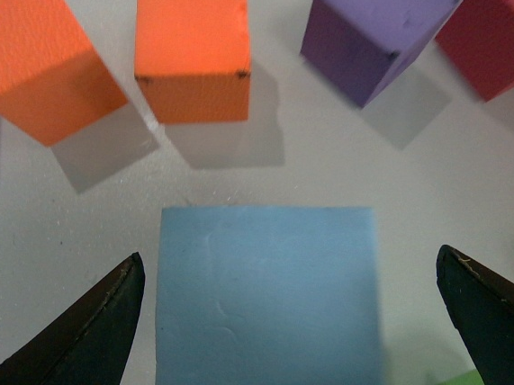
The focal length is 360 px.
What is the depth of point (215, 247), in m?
0.095
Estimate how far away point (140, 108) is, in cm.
23.8
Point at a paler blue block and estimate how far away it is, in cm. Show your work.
Location: (267, 288)
Opposite edges: (157, 295), (376, 295)
Size in pixels = 376 - 157 = 219 px
Real size: about 5.6 cm
Distance = focal length * real size / size in pixels = 360 * 5.6 / 219 = 9.2 cm
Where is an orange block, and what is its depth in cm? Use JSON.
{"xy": [35, 69], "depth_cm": 17.2}
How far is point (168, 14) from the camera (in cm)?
18.4
